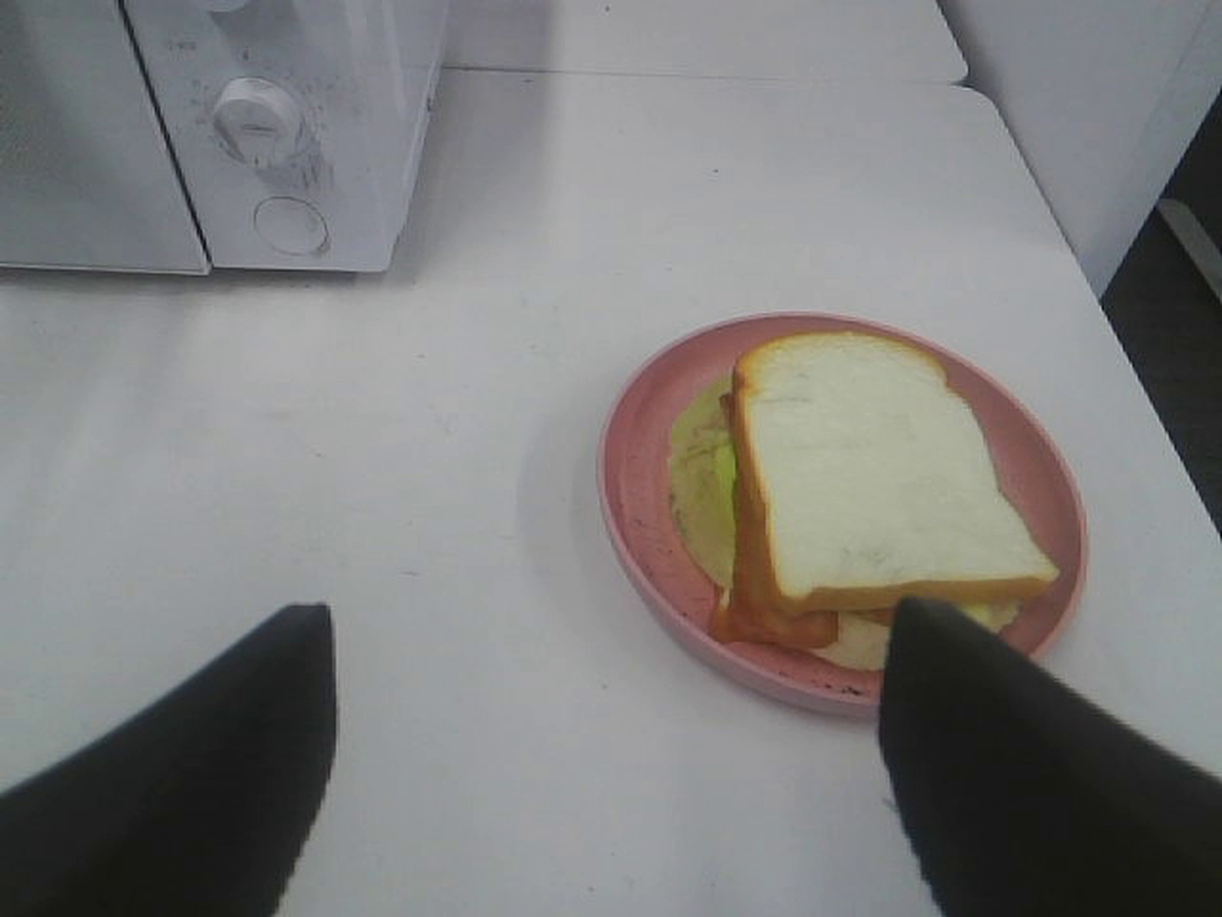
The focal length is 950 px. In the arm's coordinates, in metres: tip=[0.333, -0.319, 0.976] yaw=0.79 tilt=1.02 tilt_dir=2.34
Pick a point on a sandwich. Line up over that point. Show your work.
Sandwich: pixel (869, 480)
Where the gripper would land: below the image
Offset right in the image ≈ 0.119 m
Offset up in the image ≈ 0.166 m
Image right, in the arm's axes = (cos(yaw), sin(yaw)) = (cos(0.79), sin(0.79)) = (0.704, 0.710)
Image up, in the arm's axes = (-sin(yaw), cos(yaw)) = (-0.710, 0.704)
Move = offset right × image right + offset up × image up = 0.119 × (0.704, 0.710) + 0.166 × (-0.710, 0.704) = (-0.034, 0.201) m
Goal = tip + move = (0.333, -0.319) + (-0.034, 0.201) = (0.299, -0.118) m
Distance to move = √((-0.034)² + 0.201²) = 0.204 m
Already lined up (within 0.02 m)? 0.204 ≥ 0.02, so no
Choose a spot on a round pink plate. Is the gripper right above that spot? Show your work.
Round pink plate: pixel (634, 501)
Where the gripper would land: below the image
Offset right in the image ≈ 0.028 m
Offset up in the image ≈ 0.181 m
Image right, in the arm's axes = (cos(yaw), sin(yaw)) = (cos(0.79), sin(0.79)) = (0.704, 0.710)
Image up, in the arm's axes = (-sin(yaw), cos(yaw)) = (-0.710, 0.704)
Move = offset right × image right + offset up × image up = 0.028 × (0.704, 0.710) + 0.181 × (-0.710, 0.704) = (-0.109, 0.147) m
Goal = tip + move = (0.333, -0.319) + (-0.109, 0.147) = (0.224, -0.172) m
Distance to move = √((-0.109)² + 0.147²) = 0.183 m
Lined up (within 0.02 m)? 0.183 ≥ 0.02, so no
